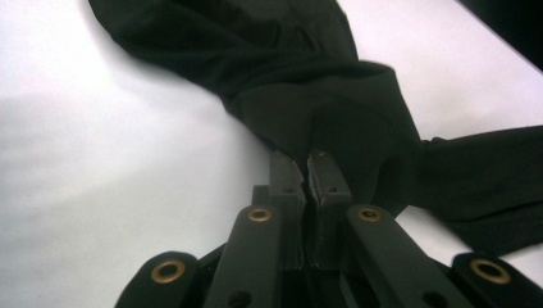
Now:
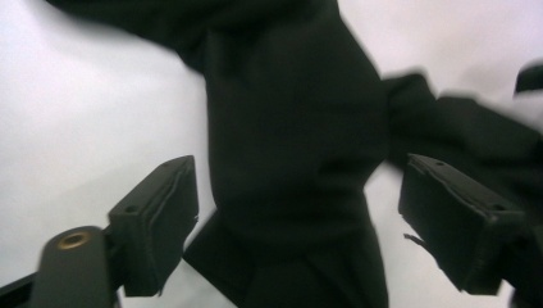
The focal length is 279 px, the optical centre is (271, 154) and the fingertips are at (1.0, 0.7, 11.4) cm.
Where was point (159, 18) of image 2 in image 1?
[214, 67]
